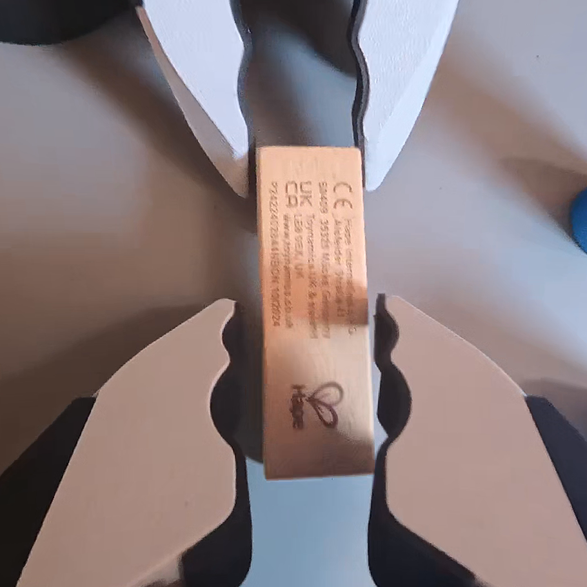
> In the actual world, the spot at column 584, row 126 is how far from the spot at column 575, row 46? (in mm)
31 millimeters
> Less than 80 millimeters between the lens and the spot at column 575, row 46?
no
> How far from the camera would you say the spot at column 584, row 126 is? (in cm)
19 centimeters
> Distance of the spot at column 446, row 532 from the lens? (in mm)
67 millimeters
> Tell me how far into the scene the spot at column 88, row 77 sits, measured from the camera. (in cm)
18 centimeters
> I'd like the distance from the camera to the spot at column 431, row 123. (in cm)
19 centimeters
